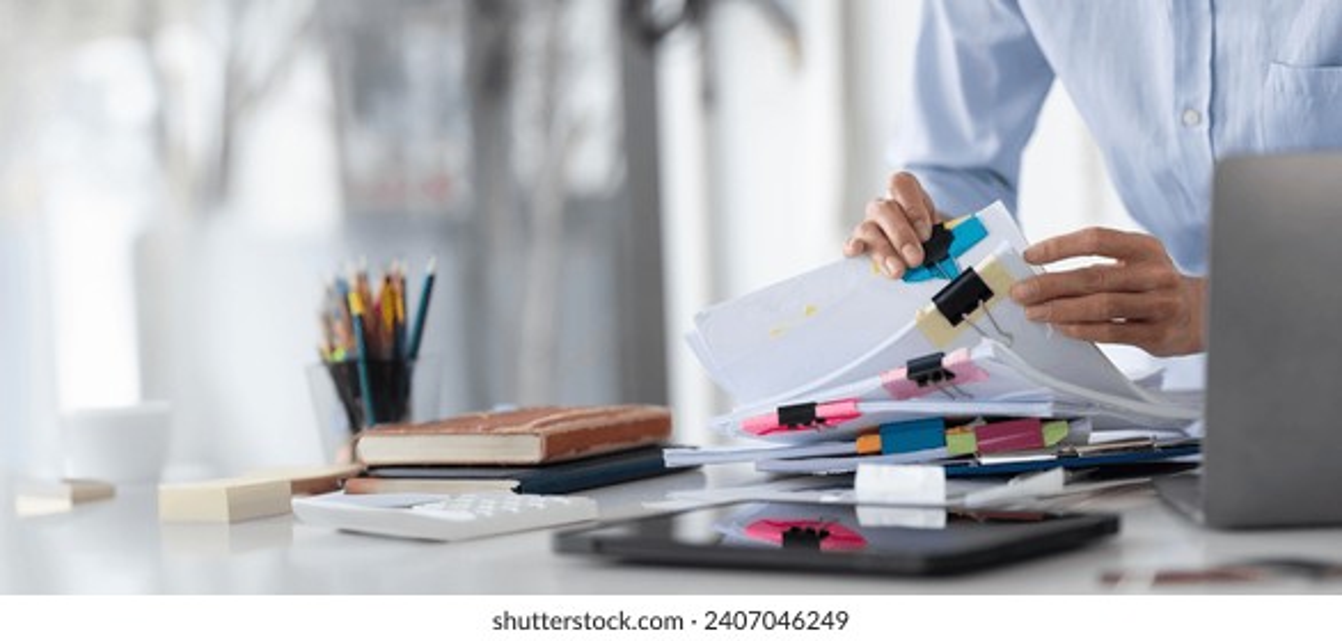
[request] The notebook cover at (541, 472), length end to end? In m, please. Roughly is fine. Digits only.
[reply] 0.2
[request] Would the black binder clip at (967, 303) make it through a 0.017 metres-wide passage? Reply YES or NO.
[reply] NO
[request] What's the biggest dimension of the document stack at (924, 369)? In m, please. Roughly is fine. Digits only.
[reply] 0.3
[request] The brown notebook length? In m, please. Roughly is fine. Digits only.
[reply] 0.2
[request] How far does the document stack at (924, 369) lie from the point of view of this shot? In m, please. Roughly is fine. Digits only.
[reply] 1.5
